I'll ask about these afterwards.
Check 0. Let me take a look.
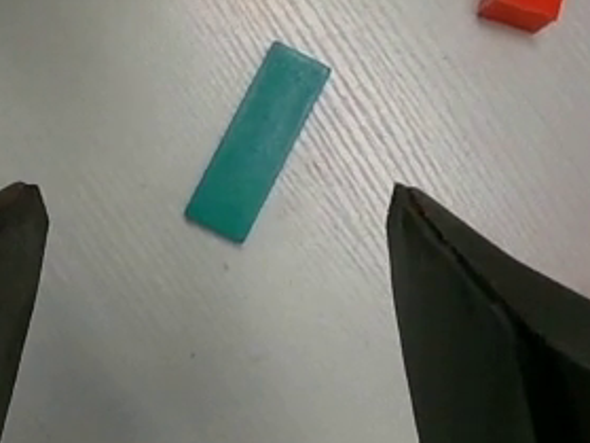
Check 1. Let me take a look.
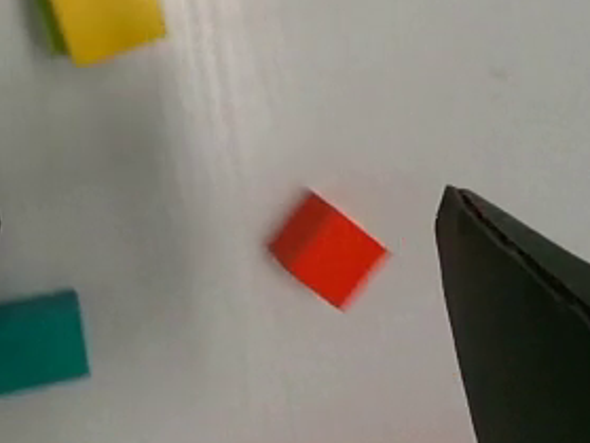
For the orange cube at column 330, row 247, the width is 36 millimeters.
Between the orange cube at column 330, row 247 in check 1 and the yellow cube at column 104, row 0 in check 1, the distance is 110 millimeters.
